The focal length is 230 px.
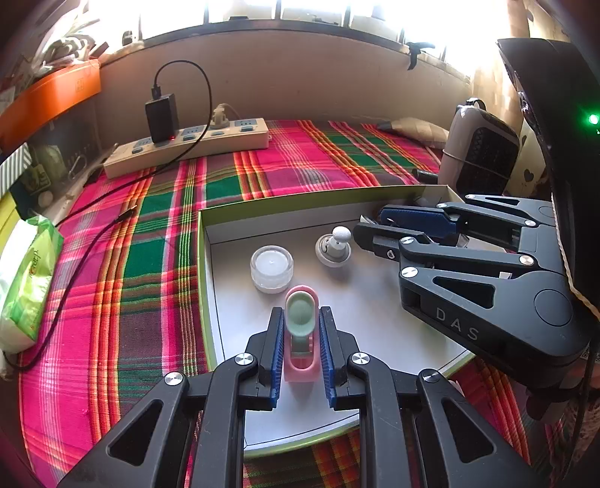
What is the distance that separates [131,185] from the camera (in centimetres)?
23.1

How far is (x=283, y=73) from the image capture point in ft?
1.129

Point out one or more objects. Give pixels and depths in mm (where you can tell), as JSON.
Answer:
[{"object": "white ball knob", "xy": [334, 246], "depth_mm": 150}, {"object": "shallow green-rimmed box", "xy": [203, 263]}, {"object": "small glass candle jar", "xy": [272, 268]}]

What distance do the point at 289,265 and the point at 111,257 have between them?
15.9 cm

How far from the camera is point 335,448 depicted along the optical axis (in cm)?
8.9

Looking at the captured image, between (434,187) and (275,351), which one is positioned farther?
(434,187)

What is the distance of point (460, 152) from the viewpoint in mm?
203

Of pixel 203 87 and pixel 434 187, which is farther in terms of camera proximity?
pixel 203 87

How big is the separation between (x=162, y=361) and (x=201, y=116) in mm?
437

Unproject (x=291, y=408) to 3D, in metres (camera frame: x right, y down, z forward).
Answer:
(-0.004, 0.080, 0.103)

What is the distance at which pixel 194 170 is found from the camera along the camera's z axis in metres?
0.250

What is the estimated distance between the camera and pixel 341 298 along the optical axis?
0.149m

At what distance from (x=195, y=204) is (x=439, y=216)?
0.674 ft

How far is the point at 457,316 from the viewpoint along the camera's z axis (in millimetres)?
63

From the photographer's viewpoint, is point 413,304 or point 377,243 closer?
point 413,304

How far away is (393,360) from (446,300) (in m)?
0.074

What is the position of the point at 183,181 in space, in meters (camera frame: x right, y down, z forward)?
(-0.134, -0.085, 0.232)

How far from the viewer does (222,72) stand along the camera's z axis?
12.42 inches
